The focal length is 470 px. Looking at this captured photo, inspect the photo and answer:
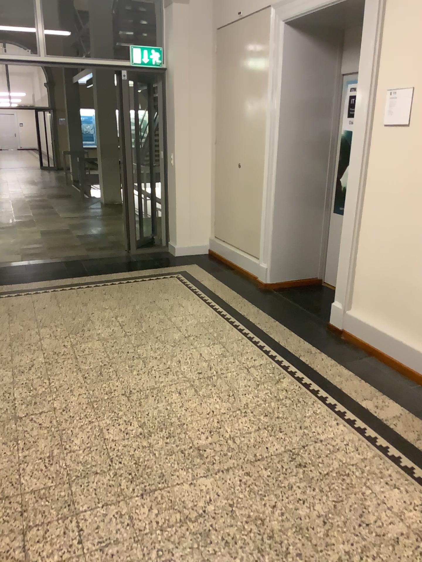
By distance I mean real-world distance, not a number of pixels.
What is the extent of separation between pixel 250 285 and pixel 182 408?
215 centimetres

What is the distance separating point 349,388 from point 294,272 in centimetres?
198

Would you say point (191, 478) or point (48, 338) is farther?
point (48, 338)

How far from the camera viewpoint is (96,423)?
2.46 m

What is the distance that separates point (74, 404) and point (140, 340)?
888 mm

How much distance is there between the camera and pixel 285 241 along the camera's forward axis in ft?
14.7

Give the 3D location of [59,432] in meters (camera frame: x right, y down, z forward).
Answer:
(-0.77, 0.81, 2.38)

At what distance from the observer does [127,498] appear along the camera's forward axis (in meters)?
1.97

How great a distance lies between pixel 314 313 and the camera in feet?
13.0

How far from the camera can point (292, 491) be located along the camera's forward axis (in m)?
2.02

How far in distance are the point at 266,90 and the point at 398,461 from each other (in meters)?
3.22

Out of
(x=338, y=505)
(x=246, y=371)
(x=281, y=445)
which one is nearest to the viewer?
(x=338, y=505)

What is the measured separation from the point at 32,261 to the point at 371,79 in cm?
366

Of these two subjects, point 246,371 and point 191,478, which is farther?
point 246,371

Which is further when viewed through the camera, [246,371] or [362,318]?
[362,318]

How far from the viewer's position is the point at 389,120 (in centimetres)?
292

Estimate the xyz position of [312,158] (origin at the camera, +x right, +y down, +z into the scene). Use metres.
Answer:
(0.96, -1.10, 4.39)

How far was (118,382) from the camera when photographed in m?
2.87

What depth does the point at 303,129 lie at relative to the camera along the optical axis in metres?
4.26

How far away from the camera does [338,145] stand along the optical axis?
14.2 ft

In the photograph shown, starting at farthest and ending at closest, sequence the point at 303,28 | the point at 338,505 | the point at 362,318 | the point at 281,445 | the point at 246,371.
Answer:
the point at 303,28 > the point at 362,318 > the point at 246,371 > the point at 281,445 > the point at 338,505

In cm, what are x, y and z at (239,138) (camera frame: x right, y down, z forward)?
(30, -141, 482)

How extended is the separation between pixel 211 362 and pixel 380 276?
129 centimetres
